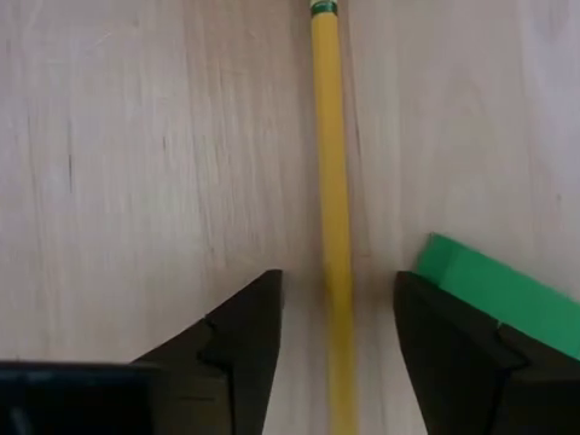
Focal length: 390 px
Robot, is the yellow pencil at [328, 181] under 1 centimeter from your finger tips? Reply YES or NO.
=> NO
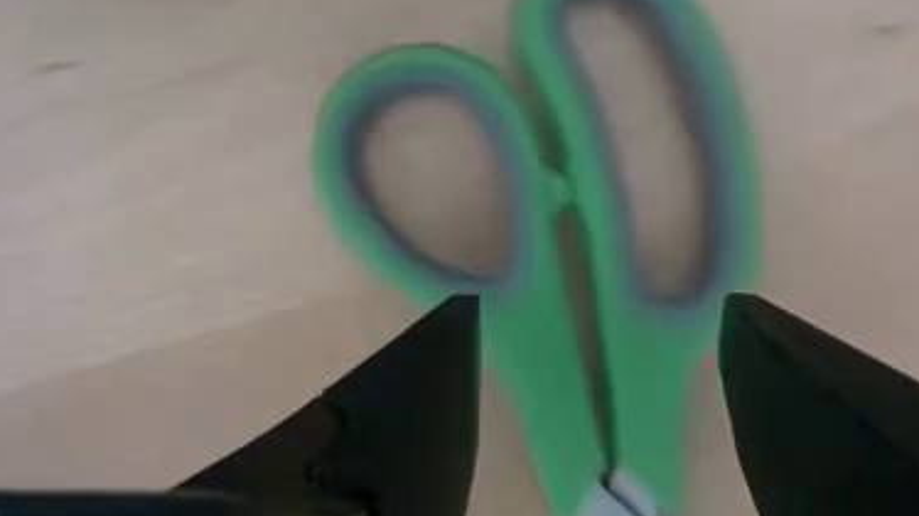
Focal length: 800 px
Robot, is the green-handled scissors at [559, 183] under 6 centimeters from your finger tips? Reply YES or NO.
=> YES
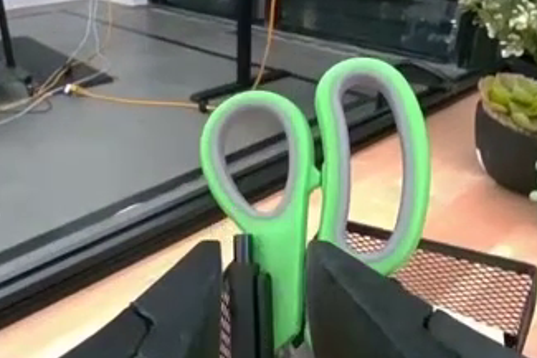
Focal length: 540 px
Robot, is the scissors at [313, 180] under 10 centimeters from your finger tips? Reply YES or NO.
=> YES
